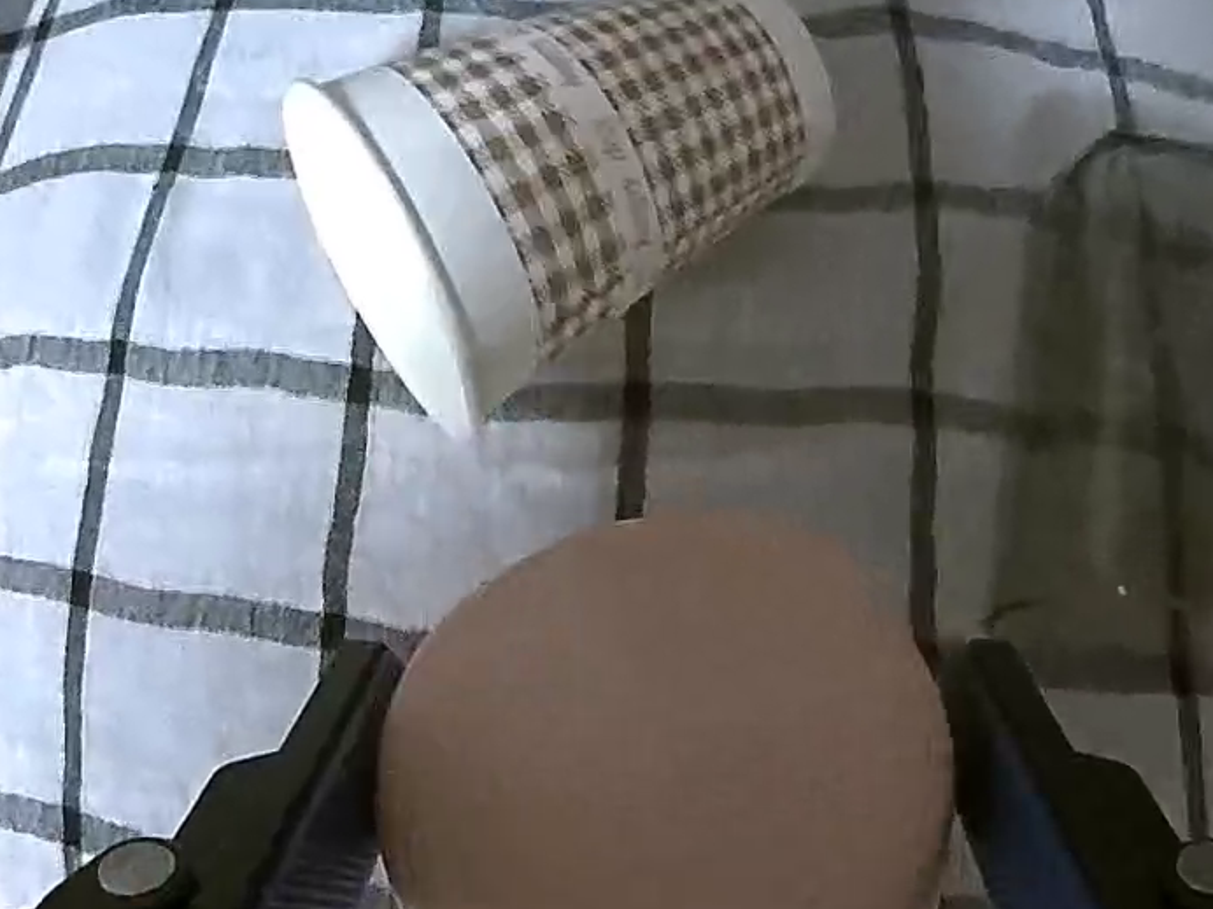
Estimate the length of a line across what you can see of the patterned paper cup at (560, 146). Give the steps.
Real span ≈ 5.5 cm
Edge pixels: (477, 36), (661, 279)
Span in pixels = √((661 − 477)² + (279 − 36)²) = 305 px
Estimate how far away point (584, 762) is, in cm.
9.6
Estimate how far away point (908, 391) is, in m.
0.226
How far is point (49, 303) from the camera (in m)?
0.229
